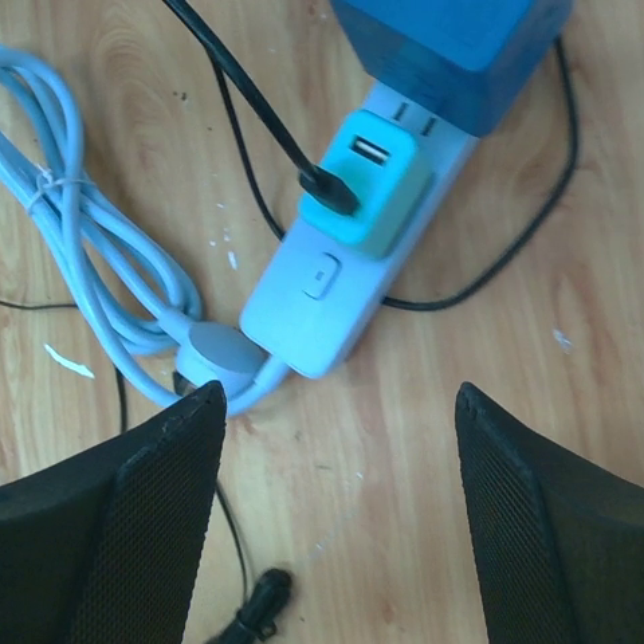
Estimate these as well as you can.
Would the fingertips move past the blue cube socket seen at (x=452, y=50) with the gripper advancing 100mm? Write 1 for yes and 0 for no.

1

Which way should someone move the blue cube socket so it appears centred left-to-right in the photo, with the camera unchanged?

left

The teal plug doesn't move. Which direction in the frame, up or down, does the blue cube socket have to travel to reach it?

down

